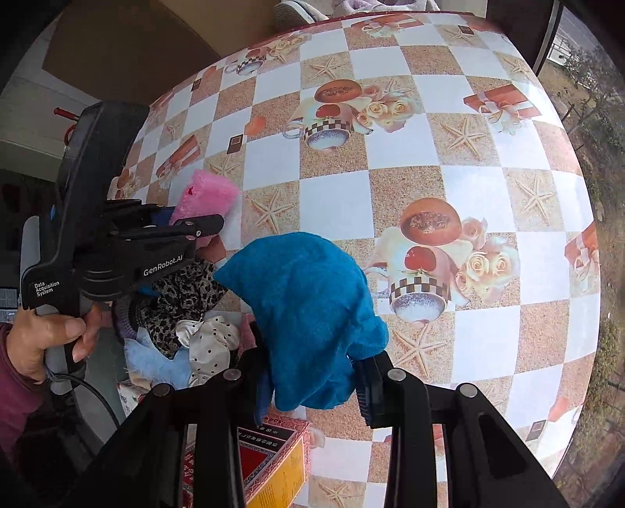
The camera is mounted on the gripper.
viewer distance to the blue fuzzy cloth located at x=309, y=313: 8.4 cm
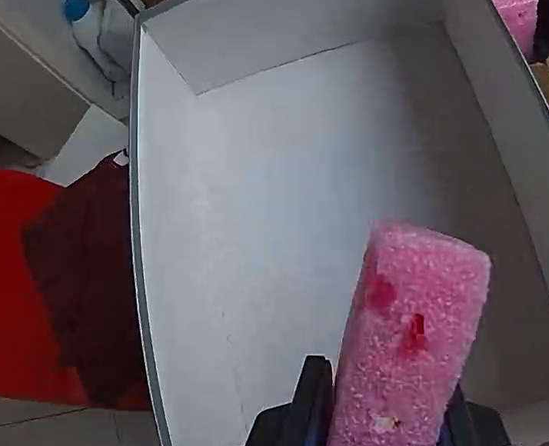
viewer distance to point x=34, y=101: 101.4 cm
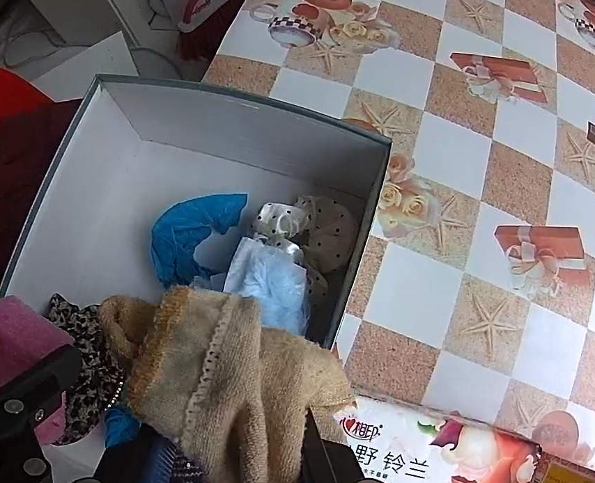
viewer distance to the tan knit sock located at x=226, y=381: 8.9 cm
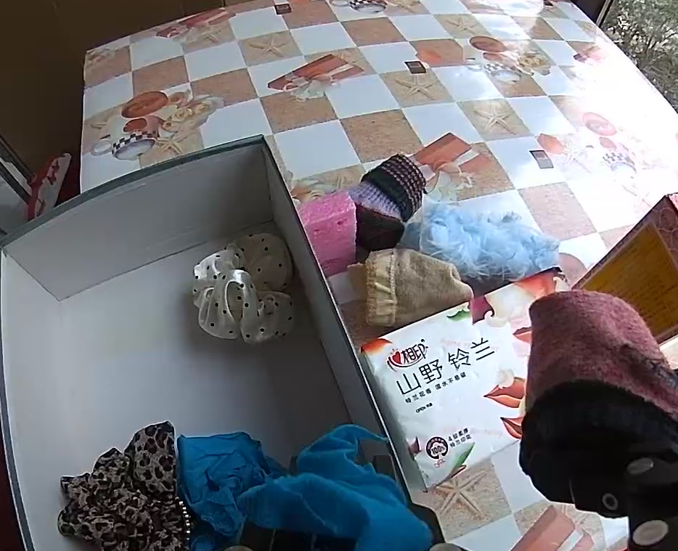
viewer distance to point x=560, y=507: 26.3 cm
